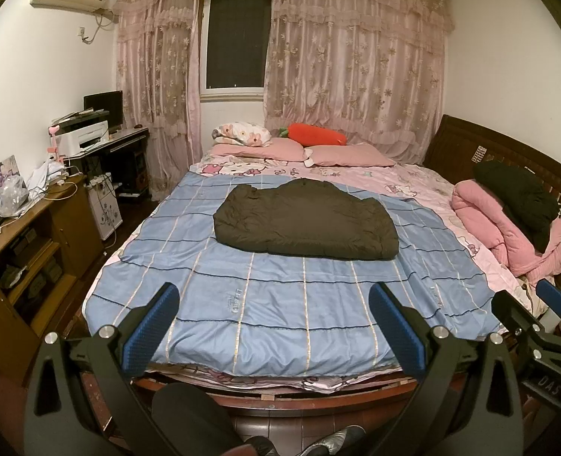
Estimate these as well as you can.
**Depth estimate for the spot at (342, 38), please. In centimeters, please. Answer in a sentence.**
The camera is separated from the spot at (342, 38) by 132.1 cm.

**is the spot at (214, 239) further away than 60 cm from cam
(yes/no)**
yes

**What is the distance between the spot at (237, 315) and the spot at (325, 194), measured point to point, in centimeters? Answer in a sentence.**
In the real scene, the spot at (237, 315) and the spot at (325, 194) are separated by 49.4 cm, point to point.

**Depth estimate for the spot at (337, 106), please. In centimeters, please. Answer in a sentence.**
The z-distance from the camera to the spot at (337, 106) is 166.3 cm.

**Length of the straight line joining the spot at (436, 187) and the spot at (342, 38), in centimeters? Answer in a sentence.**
Taking depth into account, the spot at (436, 187) and the spot at (342, 38) are 136.7 cm apart.

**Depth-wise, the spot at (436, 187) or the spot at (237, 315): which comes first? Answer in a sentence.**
In the comparison between the spot at (436, 187) and the spot at (237, 315), the closer to the camera is the spot at (237, 315).

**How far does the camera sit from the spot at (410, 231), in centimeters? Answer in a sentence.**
The spot at (410, 231) sits 84.2 cm from the camera.

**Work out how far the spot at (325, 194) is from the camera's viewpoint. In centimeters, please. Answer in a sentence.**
The photo places the spot at (325, 194) at a depth of 77.7 cm.

